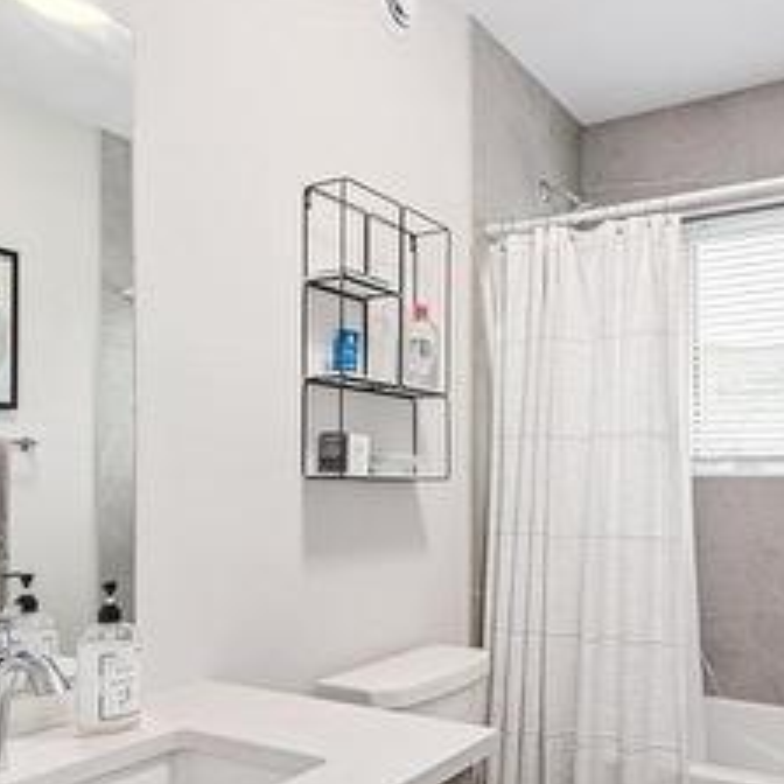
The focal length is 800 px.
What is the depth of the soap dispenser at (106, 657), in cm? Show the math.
Edges: (106, 582), (106, 732)
Real span ≈ 21.8 cm
Span in the image = 732 - 582 = 150 px
Depth = focal length × real span / span in the image = 800 × 21.8 / 150 = 116.3 cm
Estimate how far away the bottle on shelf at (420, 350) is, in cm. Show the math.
Edges: (424, 301), (420, 389)
Real span ≈ 21.2 cm
Span in the image = √((424 - 420)² + (389 - 301)²) = 88 px
Depth = focal length × real span / span in the image = 800 × 21.2 / 88 = 192.7 cm
